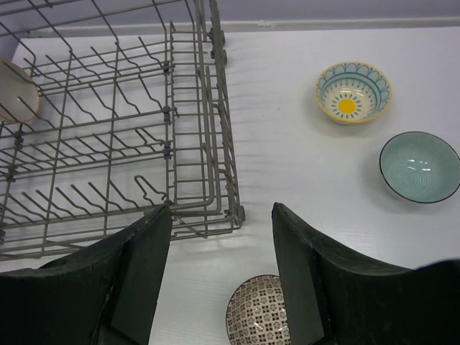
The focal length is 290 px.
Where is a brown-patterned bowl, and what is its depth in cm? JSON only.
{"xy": [256, 320], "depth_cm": 41.3}
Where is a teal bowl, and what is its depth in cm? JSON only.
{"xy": [419, 163], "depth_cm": 44.4}
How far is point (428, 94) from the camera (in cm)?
50.4
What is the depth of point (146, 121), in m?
0.54
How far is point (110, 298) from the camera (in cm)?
7.5
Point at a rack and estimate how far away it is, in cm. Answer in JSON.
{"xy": [128, 136], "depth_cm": 53.0}
